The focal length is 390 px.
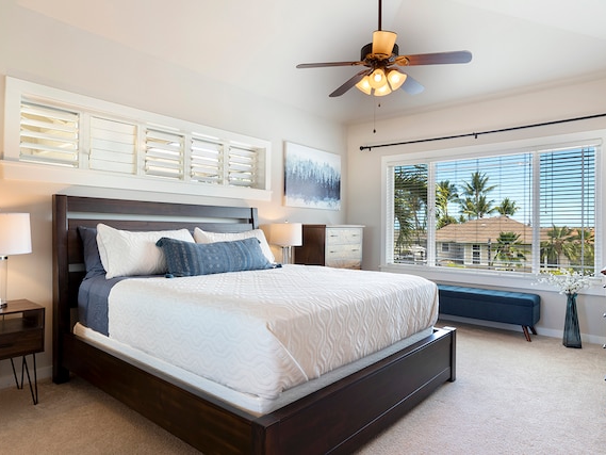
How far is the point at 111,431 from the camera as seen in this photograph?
7.12 feet

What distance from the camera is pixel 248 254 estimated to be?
3382 mm

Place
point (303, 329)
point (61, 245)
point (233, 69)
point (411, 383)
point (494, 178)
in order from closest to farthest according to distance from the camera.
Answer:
1. point (303, 329)
2. point (411, 383)
3. point (61, 245)
4. point (233, 69)
5. point (494, 178)

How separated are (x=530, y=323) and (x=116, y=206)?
4135 millimetres

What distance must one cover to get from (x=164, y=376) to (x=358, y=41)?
12.4 feet

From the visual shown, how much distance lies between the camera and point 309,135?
17.5 feet

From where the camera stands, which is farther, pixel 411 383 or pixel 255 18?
pixel 255 18

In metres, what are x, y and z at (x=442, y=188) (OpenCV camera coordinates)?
(1.83, -0.52, 5.24)

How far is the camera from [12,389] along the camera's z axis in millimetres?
2716

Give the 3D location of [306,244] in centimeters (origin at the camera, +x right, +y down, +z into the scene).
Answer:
(4, 22, 501)

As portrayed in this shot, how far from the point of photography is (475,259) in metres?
4.94

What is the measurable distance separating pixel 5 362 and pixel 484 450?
10.2 ft

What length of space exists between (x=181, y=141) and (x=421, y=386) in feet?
9.81

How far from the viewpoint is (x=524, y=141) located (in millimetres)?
4543

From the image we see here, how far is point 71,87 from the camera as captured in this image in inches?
120

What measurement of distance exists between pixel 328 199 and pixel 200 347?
4.04m

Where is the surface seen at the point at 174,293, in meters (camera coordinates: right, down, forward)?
(-0.70, 0.36, 2.11)

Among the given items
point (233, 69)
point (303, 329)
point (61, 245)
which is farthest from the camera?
point (233, 69)

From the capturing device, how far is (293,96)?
486 centimetres

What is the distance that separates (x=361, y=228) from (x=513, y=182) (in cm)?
190

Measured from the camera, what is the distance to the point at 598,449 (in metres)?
2.10

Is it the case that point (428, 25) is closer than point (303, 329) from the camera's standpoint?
No

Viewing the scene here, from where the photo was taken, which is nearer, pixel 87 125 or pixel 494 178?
pixel 87 125
